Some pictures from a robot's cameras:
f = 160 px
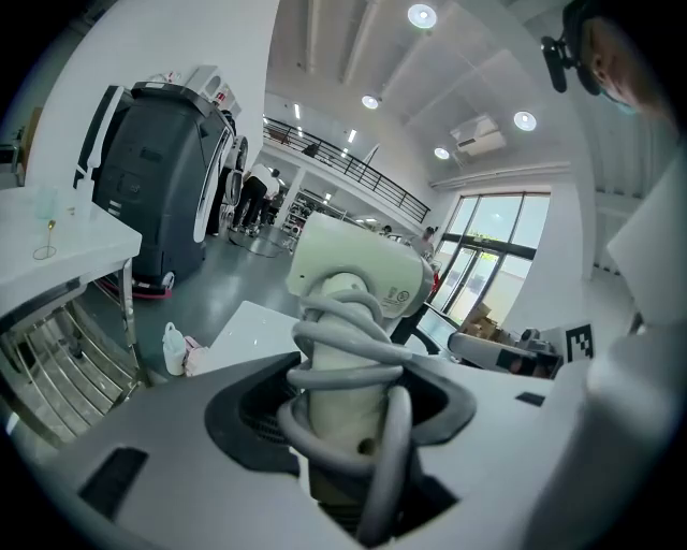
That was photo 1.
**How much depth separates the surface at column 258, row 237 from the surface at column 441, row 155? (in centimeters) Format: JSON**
{"estimate_cm": 126}

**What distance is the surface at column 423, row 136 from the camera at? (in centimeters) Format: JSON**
{"estimate_cm": 479}

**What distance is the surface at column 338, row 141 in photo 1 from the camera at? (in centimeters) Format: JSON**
{"estimate_cm": 657}

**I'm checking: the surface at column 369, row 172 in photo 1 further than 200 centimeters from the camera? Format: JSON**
{"estimate": true}

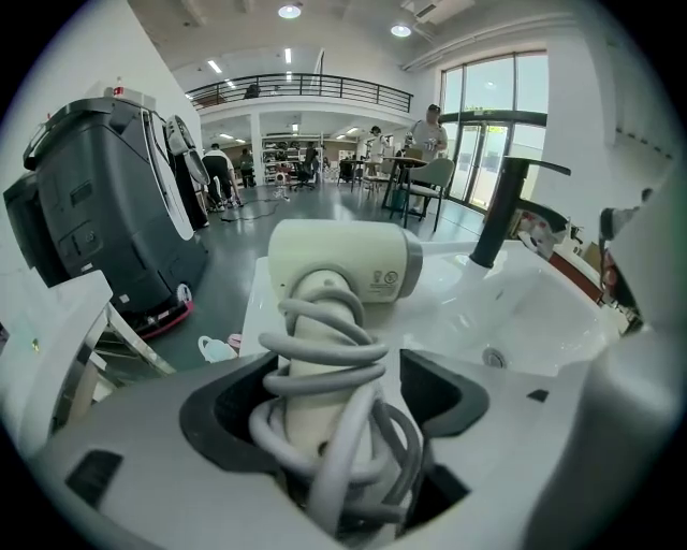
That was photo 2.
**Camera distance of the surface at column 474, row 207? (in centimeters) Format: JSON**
{"estimate_cm": 339}

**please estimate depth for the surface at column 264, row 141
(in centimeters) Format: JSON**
{"estimate_cm": 399}

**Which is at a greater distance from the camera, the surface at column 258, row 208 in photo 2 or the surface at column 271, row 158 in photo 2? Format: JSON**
{"estimate": "surface at column 271, row 158 in photo 2"}

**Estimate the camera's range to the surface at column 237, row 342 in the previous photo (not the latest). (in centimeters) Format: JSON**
{"estimate_cm": 23}

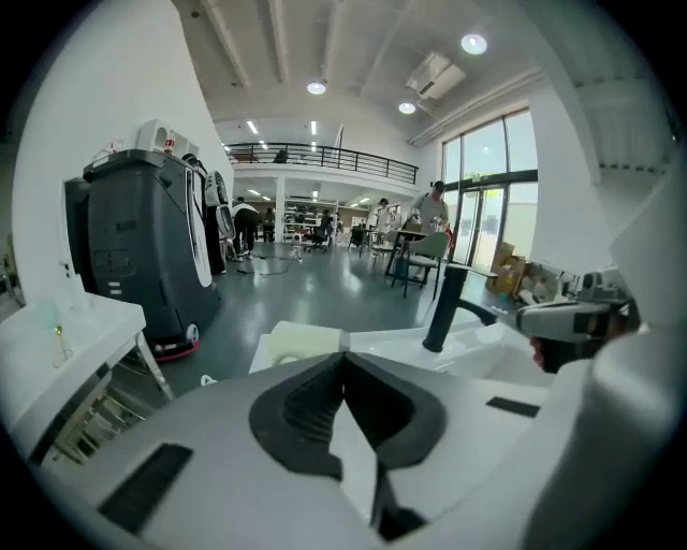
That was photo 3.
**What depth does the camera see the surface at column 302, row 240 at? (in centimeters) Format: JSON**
{"estimate_cm": 516}

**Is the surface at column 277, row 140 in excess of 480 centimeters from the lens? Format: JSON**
{"estimate": true}

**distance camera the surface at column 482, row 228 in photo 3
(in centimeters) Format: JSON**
{"estimate_cm": 350}

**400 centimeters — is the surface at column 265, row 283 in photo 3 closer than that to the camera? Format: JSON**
{"estimate": true}

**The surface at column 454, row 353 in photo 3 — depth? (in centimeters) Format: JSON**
{"estimate_cm": 28}

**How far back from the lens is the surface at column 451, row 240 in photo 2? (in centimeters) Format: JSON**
{"estimate_cm": 162}

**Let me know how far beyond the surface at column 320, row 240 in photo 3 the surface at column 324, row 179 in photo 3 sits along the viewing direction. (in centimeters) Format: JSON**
{"estimate_cm": 88}

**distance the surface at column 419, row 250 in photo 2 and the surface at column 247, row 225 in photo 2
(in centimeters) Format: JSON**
{"estimate_cm": 193}

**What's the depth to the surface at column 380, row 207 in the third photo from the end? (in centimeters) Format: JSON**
{"estimate_cm": 576}

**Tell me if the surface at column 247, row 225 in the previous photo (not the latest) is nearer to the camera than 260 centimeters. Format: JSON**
{"estimate": true}

